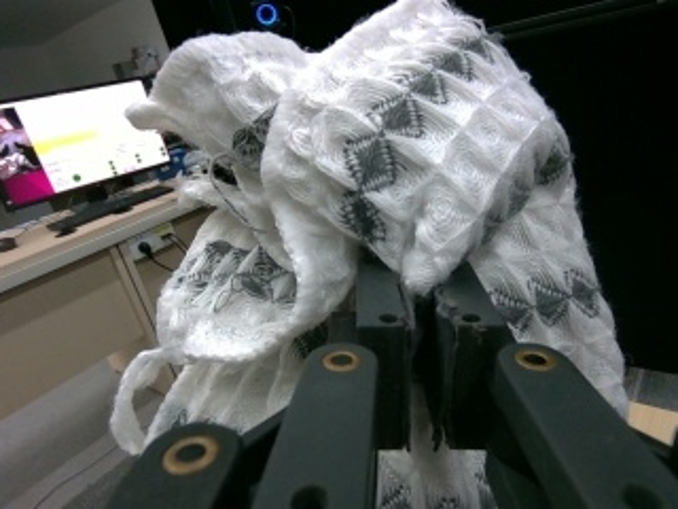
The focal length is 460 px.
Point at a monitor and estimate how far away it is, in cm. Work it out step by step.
Location: (60, 143)
Edge pixels: (55, 91), (74, 193)
Apparent size = sqrt((74 - 55)**2 + (193 - 91)**2) = 104 px
True size ~ 37.1 cm
Depth = focal length * true size / apparent size = 460 * 37.1 / 104 = 164.1 cm
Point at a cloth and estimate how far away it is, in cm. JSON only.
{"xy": [384, 143], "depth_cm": 9.4}
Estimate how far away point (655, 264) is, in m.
1.12
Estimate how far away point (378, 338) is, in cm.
7.7
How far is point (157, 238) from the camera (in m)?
1.63
